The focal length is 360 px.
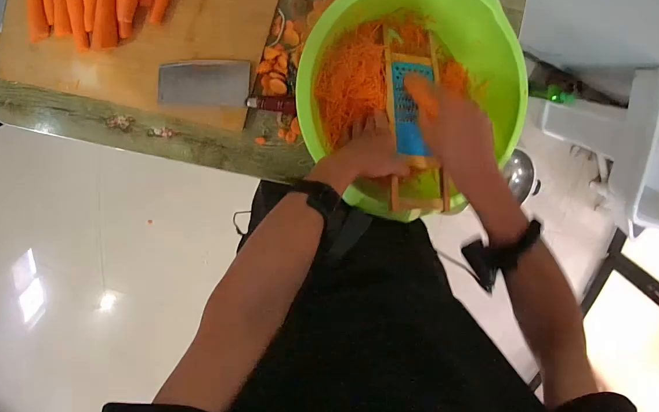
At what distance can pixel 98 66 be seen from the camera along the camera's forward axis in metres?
0.565

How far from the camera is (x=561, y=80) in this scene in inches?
53.30

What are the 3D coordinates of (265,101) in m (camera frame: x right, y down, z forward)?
(-0.118, -0.192, 0.629)

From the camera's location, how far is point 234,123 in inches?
25.44

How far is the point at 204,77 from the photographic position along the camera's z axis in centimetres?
59.8

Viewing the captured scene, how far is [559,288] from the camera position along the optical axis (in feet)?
1.134

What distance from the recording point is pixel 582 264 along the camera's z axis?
2.051 meters

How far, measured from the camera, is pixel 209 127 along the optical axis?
65.0cm

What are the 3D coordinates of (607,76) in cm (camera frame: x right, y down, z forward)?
(117.3, -51.4, 108.3)

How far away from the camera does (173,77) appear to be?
59.4 centimetres

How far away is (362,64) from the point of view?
1.850 ft

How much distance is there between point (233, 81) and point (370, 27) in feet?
0.890

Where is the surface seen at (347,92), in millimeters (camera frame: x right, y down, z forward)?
(31, -188, 572)

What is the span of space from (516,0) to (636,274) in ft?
6.682
